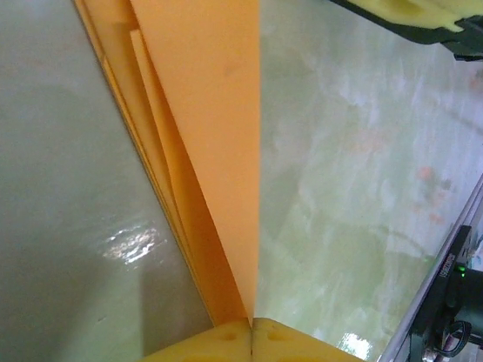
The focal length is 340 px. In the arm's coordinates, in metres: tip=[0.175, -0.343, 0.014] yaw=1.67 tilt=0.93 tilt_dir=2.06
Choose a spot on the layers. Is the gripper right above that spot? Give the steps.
Layers: at (213, 130)
Going straight down, the gripper lands at: (242, 311)
Offset right in the picture ≈ -0.016 m
Offset up in the picture ≈ 0.050 m
Picture right, in the arm's axes = (cos(yaw), sin(yaw)) = (cos(1.67), sin(1.67)) = (-0.099, 0.995)
Picture up, in the arm's axes = (-sin(yaw), cos(yaw)) = (-0.995, -0.099)
Move = offset right × picture right + offset up × picture up = -0.016 × (-0.099, 0.995) + 0.050 × (-0.995, -0.099) = (-0.048, -0.021) m
Target = tip + move = (0.175, -0.343) + (-0.048, -0.021) = (0.127, -0.364) m
Distance to move = √((-0.048)² + (-0.021)²) = 0.052 m
Lined up (within 0.02 m)? 0.052 ≥ 0.02, so no
